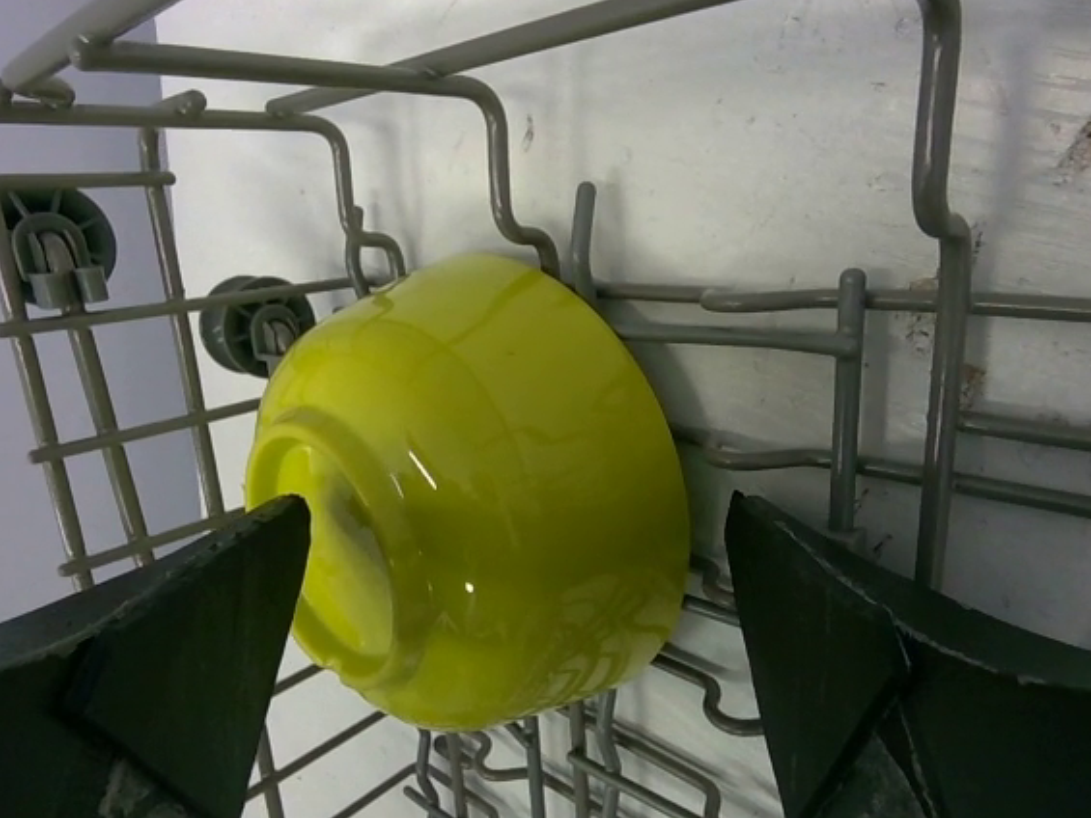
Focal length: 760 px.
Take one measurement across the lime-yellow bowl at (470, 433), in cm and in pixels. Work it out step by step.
Actual span: about 8.9 cm
Opposite edges: (395, 285), (542, 709)
Apparent span = sqrt((542 - 395)^2 + (709 - 285)^2) = 449 px
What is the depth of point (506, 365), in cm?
13.7
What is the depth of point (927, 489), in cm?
12.0
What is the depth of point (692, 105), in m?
0.136
